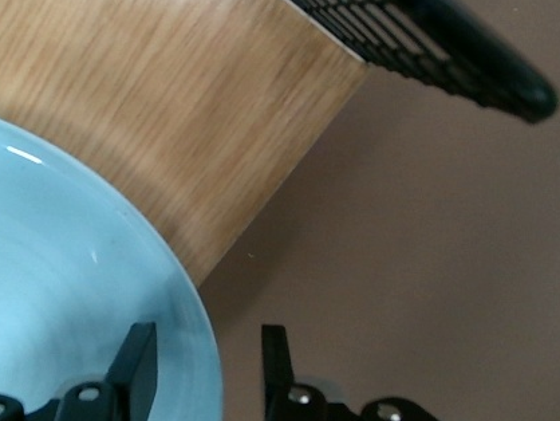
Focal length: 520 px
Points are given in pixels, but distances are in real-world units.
pixel (449, 246)–pixel (310, 381) distance	137 mm
pixel (503, 327) distance to camera	373 mm
viewer distance to pixel (290, 414)	114 mm
camera range gap pixel (310, 381) over pixel (286, 16)	240 mm
pixel (449, 246) z-depth	349 mm
viewer distance to pixel (209, 7)	138 mm
